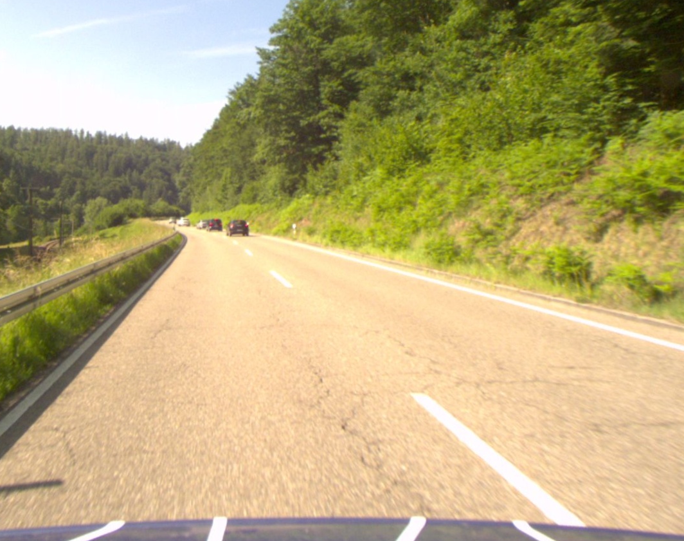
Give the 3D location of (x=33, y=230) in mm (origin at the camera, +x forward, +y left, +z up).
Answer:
(38665, 22419, 2775)

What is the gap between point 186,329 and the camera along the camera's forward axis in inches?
348

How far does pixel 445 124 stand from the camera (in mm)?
25943

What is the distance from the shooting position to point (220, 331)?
871cm

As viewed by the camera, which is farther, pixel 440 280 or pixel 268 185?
pixel 268 185

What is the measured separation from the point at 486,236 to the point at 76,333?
10.6 metres

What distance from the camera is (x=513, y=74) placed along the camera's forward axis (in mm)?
21764

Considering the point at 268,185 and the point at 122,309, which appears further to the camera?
the point at 268,185

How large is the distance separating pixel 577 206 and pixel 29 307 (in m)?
9.68

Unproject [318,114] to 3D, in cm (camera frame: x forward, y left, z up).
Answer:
(5252, 259, 1402)

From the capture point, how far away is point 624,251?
11005mm

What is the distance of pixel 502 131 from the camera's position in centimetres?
2167

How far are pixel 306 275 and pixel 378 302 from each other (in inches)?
202

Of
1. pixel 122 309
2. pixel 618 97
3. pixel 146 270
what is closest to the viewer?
pixel 122 309

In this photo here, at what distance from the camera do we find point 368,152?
35203mm

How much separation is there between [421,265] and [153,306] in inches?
334

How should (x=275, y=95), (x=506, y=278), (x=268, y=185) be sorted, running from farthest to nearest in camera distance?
(x=268, y=185), (x=275, y=95), (x=506, y=278)

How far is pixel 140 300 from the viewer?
11863mm

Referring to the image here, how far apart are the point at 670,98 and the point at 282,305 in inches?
578

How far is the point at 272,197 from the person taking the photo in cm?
7093

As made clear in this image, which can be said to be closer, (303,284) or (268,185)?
(303,284)

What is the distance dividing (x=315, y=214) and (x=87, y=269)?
29178 millimetres

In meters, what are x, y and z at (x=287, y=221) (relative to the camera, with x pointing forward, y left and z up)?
(46.86, 4.79, 3.92)
